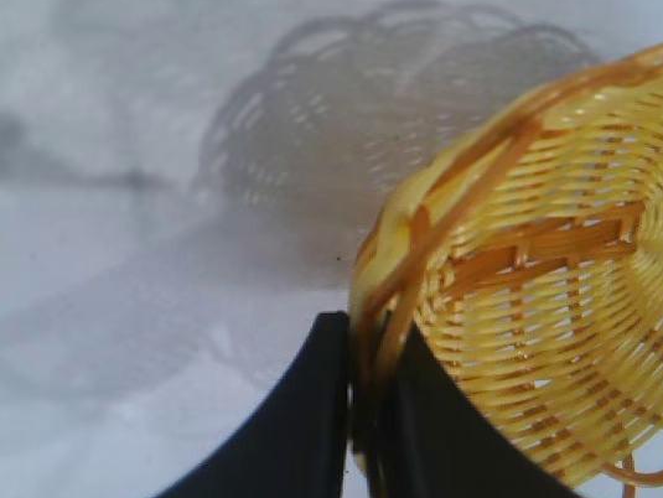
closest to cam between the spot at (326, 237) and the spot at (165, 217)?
the spot at (165, 217)

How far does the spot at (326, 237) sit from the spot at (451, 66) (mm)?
roughly 69 millimeters

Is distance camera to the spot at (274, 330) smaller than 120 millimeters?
nope

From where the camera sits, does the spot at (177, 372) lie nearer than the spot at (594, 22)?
yep

